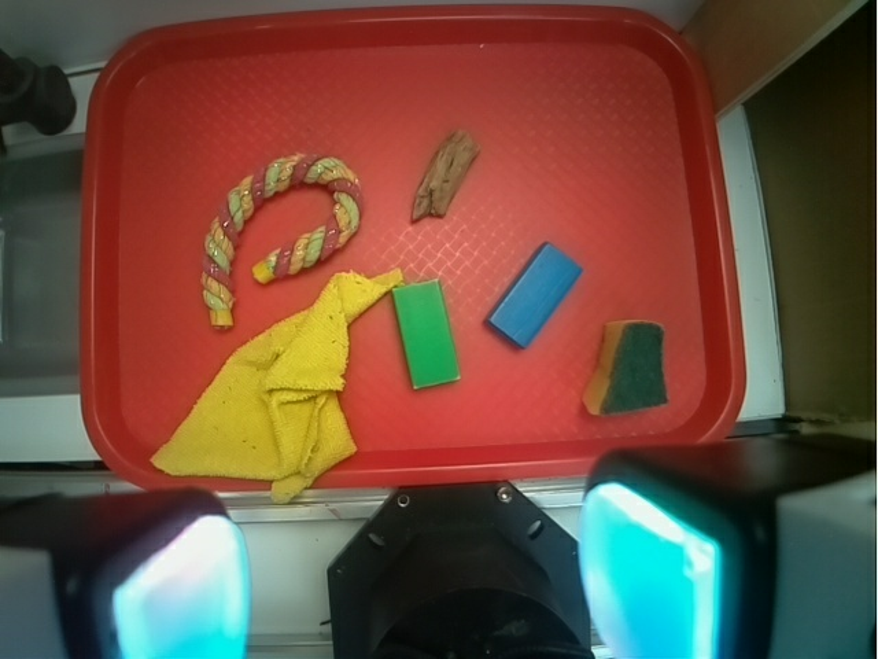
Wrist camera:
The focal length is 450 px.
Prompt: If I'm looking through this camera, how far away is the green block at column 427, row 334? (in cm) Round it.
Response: 26cm.

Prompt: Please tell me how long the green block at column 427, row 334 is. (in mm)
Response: 60mm.

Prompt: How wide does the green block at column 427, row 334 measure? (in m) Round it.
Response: 0.03m.

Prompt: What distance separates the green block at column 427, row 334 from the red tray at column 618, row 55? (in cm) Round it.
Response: 23cm.

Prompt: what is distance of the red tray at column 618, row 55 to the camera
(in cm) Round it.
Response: 29cm.

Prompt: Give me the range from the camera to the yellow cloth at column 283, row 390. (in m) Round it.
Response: 0.25m.

